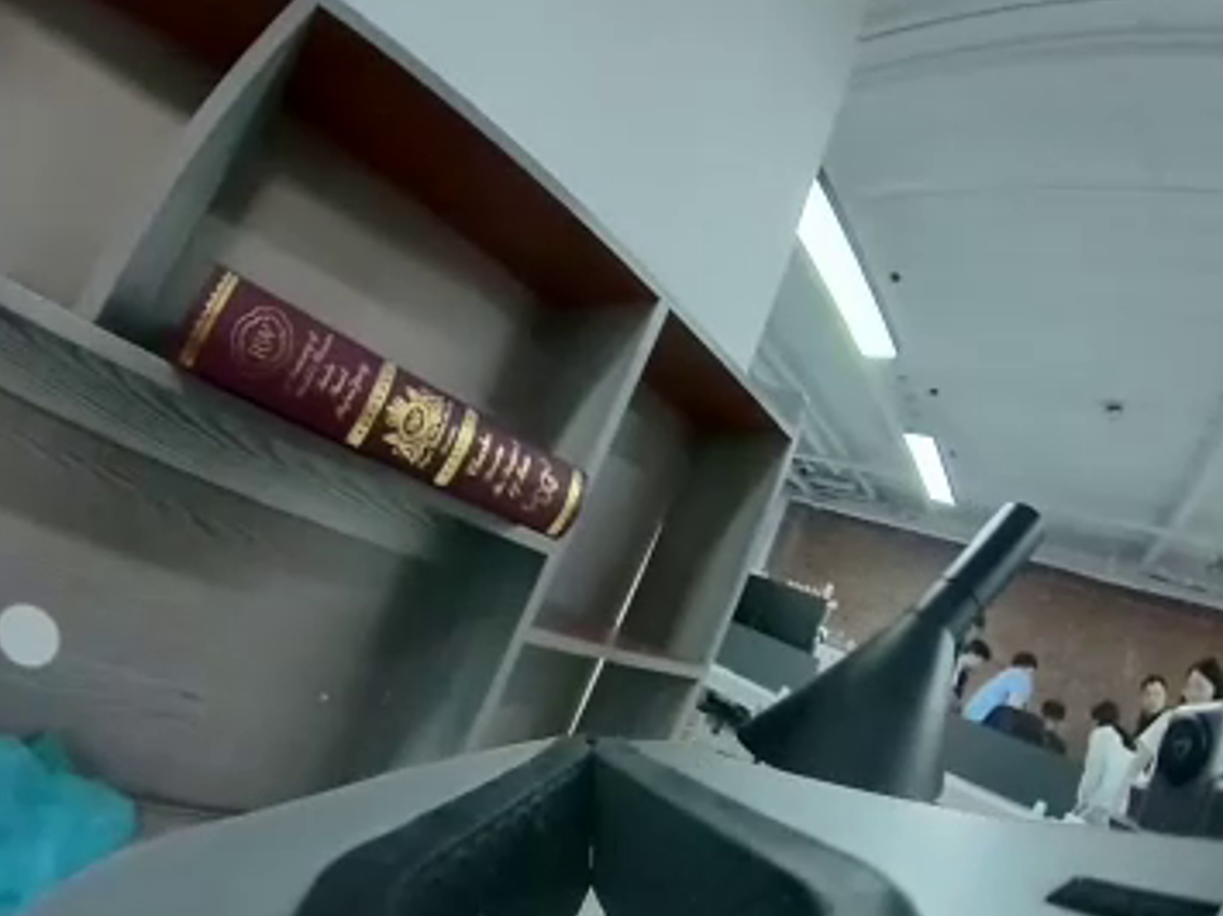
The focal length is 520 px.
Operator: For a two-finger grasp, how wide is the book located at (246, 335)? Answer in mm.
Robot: 42mm.
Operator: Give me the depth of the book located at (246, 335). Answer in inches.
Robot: 7.1in.
